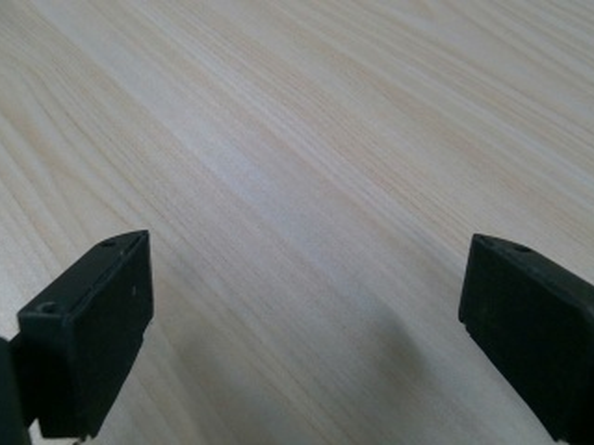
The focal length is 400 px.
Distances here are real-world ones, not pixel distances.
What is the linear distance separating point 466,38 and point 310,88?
0.081 m

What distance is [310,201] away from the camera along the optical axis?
138mm

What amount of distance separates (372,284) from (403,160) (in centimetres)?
5.1

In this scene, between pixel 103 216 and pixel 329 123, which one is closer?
pixel 103 216

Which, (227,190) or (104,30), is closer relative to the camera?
(227,190)

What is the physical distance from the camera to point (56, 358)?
0.195ft

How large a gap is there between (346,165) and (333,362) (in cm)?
6.8

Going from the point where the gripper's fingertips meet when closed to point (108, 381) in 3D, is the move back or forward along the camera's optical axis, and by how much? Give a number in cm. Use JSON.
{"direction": "back", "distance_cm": 4.2}

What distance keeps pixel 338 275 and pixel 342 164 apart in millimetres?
42

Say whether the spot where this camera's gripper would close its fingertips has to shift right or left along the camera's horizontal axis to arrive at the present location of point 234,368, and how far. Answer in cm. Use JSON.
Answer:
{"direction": "left", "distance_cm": 1.7}

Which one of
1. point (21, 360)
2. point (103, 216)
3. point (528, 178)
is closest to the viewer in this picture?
point (21, 360)

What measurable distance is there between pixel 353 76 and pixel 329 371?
11.6 cm

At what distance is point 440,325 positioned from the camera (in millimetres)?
123

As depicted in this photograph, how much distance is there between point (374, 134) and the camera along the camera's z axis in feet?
0.508

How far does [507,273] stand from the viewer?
80 mm

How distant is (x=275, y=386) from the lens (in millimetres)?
110

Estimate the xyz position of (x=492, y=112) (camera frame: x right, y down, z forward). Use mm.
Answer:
(78, -44, 167)

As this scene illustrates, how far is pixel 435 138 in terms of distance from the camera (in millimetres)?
157

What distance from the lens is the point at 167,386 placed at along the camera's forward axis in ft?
0.348

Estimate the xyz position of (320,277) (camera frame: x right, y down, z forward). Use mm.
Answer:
(7, 17, 126)

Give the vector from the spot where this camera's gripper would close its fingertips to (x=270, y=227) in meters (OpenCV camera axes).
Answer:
(-0.009, -0.005, 0.019)

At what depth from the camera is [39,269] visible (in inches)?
4.54

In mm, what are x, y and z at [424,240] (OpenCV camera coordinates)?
(42, 6, 136)

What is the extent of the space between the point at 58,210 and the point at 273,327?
0.079 meters

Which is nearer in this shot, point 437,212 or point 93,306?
point 93,306

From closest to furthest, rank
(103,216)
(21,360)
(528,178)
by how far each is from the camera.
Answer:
(21,360) < (103,216) < (528,178)

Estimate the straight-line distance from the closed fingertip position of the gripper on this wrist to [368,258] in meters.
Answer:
0.029
